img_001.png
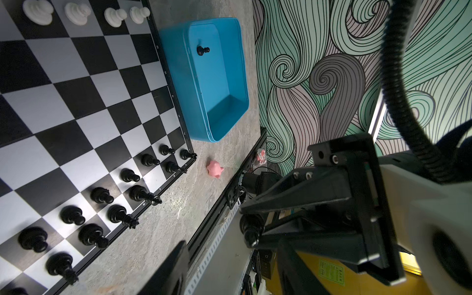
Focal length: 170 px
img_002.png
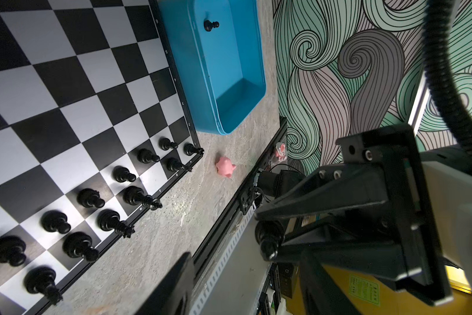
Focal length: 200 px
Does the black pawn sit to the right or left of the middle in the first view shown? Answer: left
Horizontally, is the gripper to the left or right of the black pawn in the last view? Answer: right
